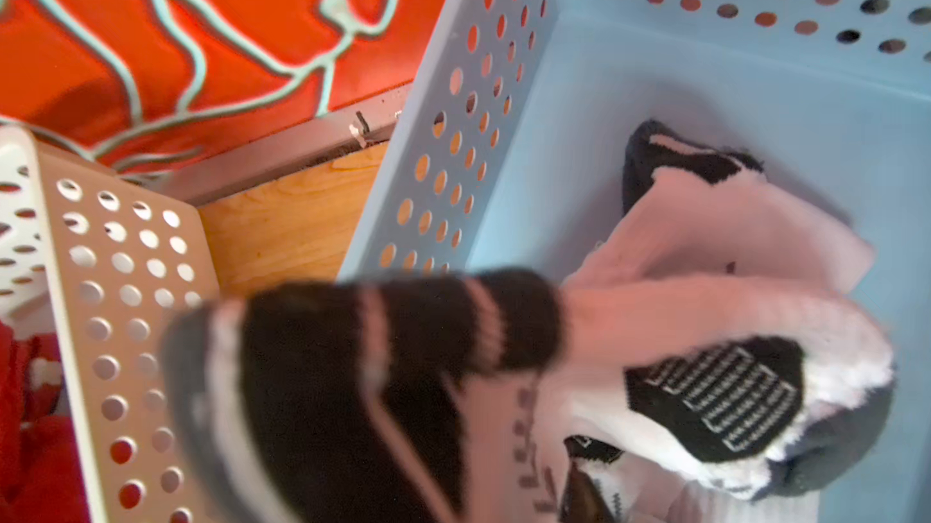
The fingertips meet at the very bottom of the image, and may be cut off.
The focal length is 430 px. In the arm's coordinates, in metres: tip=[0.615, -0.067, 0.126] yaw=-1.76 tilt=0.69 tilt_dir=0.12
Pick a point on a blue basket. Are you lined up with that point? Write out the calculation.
Blue basket: at (907, 117)
Going straight down, the gripper lands at: (554, 423)
Gap right in the picture ≈ 0.141 m
Gap up in the picture ≈ 0.115 m
Picture right, in the arm's axes = (cos(yaw), sin(yaw)) = (cos(-1.76), sin(-1.76)) = (-0.188, -0.982)
Picture up, in the arm's axes = (-sin(yaw), cos(yaw)) = (0.982, -0.188)
Move = gap right × picture right + gap up × picture up = 0.141 × (-0.188, -0.982) + 0.115 × (0.982, -0.188) = (0.086, -0.160) m
Goal = tip + move = (0.615, -0.067) + (0.086, -0.160) = (0.701, -0.227) m
Distance to move = √(0.086² + (-0.160)²) = 0.182 m
Lined up (within 0.02 m)? 0.182 ≥ 0.02, so no
